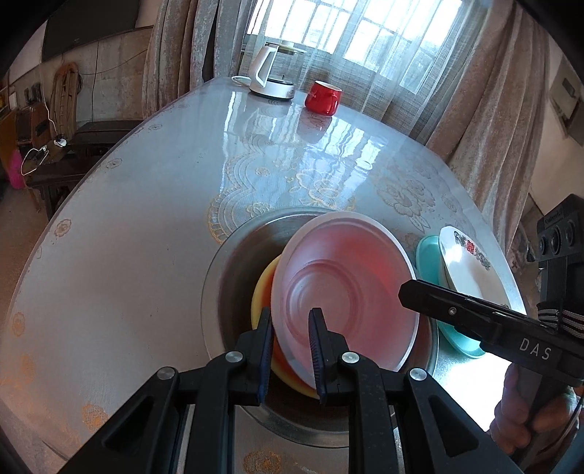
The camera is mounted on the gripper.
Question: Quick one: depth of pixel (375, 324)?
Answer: Maybe 6.2 inches.

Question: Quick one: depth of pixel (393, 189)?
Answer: Maybe 15.0 inches.

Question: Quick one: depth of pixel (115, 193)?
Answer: Maybe 7.8 inches.

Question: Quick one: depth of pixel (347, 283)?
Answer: Maybe 6.9 inches.

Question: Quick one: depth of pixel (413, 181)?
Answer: Maybe 17.7 inches.

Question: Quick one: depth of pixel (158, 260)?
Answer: Maybe 6.8 inches.

